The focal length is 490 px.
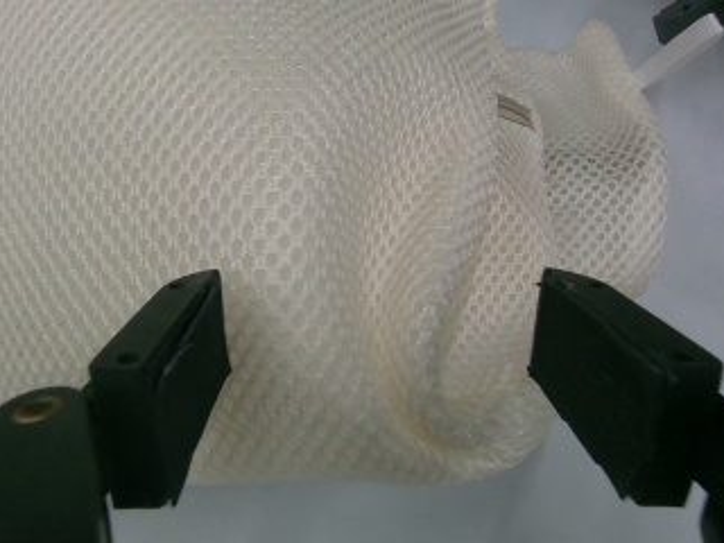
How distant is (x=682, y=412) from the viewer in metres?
0.068

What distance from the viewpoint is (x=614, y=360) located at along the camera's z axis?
76mm

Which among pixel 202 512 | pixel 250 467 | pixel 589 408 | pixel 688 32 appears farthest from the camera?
pixel 688 32

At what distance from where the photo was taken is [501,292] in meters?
0.149

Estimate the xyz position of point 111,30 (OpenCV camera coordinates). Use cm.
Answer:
(-7.2, -6.9, 13.6)

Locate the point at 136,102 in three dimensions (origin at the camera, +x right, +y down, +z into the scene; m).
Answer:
(-0.062, -0.046, 0.131)

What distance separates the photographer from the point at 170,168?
127mm

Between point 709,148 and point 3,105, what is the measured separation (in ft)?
0.956

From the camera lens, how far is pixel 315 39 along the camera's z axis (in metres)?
0.137

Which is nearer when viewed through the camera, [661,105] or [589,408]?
[589,408]

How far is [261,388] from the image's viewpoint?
0.105m

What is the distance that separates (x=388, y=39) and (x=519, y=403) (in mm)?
110

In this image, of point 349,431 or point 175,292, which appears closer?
point 175,292

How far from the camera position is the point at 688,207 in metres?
0.229

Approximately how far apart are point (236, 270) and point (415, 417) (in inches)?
2.51

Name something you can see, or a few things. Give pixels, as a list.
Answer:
- mesh bag (306,204)

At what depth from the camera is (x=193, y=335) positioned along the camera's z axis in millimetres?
80

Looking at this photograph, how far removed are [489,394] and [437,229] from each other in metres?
0.049
